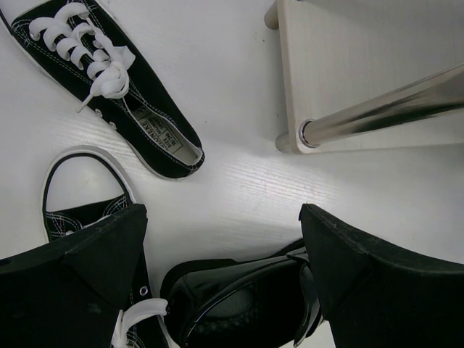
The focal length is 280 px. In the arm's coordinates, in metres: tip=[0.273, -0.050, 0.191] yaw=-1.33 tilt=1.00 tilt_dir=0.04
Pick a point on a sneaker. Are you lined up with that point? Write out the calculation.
Sneaker: pixel (71, 38)
Spot straight below the gripper: (183, 204)
Gap right in the image ≈ -0.104 m
Gap up in the image ≈ 0.144 m
Image right, in the arm's axes = (cos(yaw), sin(yaw)) = (cos(-1.33), sin(-1.33)) = (0.238, -0.971)
Image up, in the arm's axes = (-sin(yaw), cos(yaw)) = (0.971, 0.238)
Move = gap right · image right + gap up · image up = -0.104 · (0.238, -0.971) + 0.144 · (0.971, 0.238) = (0.115, 0.135) m
Target = tip + move = (0.273, -0.050) + (0.115, 0.135) = (0.388, 0.085) m
Distance to move = √(0.115² + 0.135²) = 0.177 m
Lined up (within 0.02 m)? 0.177 ≥ 0.02, so no
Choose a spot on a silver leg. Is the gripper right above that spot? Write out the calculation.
Silver leg: pixel (437, 94)
Spot straight below the gripper: (183, 204)
Gap right in the image ≈ 0.121 m
Gap up in the image ≈ 0.064 m
Image right, in the arm's axes = (cos(yaw), sin(yaw)) = (cos(-1.33), sin(-1.33)) = (0.238, -0.971)
Image up, in the arm's axes = (-sin(yaw), cos(yaw)) = (0.971, 0.238)
Move = gap right · image right + gap up · image up = 0.121 · (0.238, -0.971) + 0.064 · (0.971, 0.238) = (0.091, -0.102) m
Target = tip + move = (0.273, -0.050) + (0.091, -0.102) = (0.364, -0.152) m
Distance to move = √(0.091² + (-0.102)²) = 0.137 m
Lined up (within 0.02 m)? 0.137 ≥ 0.02, so no
